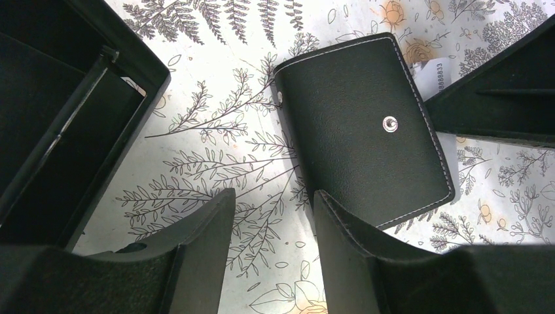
How far must I push the gripper forward so the fingertips line up with the wallet seen at column 370, row 156?
About 0.018 meters.
Would the gripper have to move left or right to meet the wallet seen at column 370, row 156?
It's right for the wallet seen at column 370, row 156.
